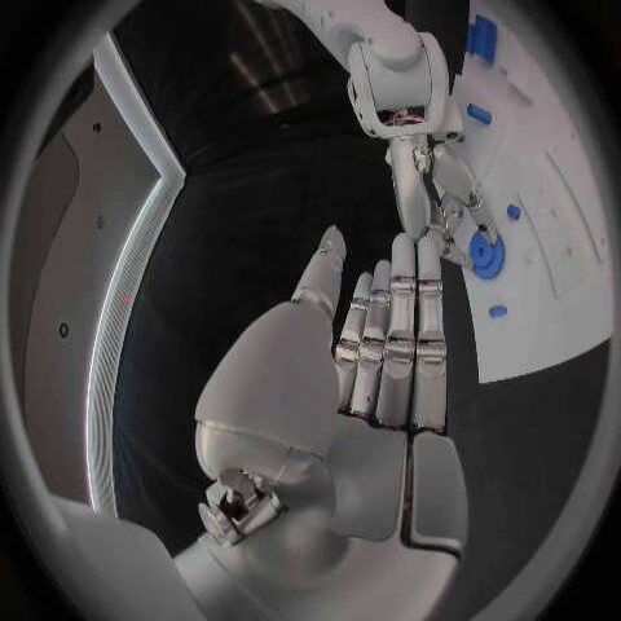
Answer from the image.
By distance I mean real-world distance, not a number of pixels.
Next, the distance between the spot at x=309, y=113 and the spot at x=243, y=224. 79.9 cm.
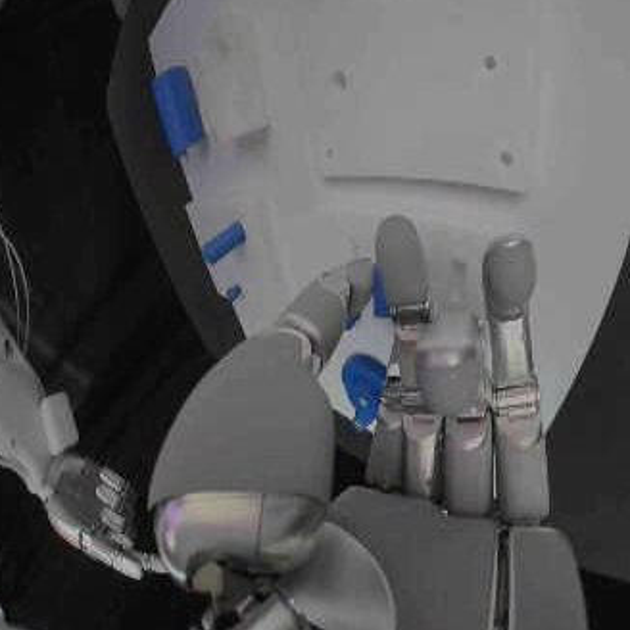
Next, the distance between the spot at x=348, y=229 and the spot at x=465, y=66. 9.4 cm.
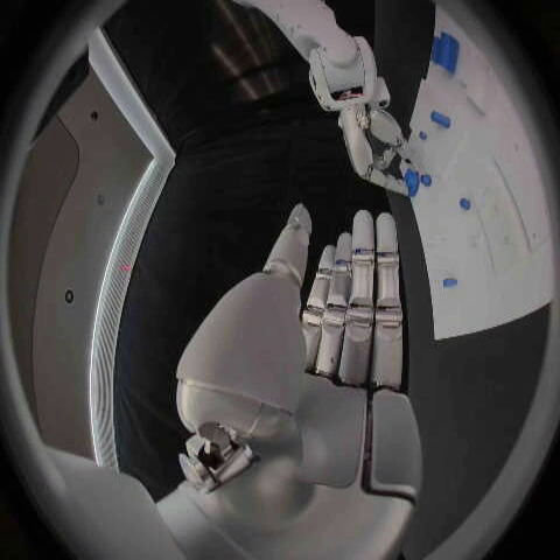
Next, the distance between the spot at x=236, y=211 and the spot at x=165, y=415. 96.7 cm.
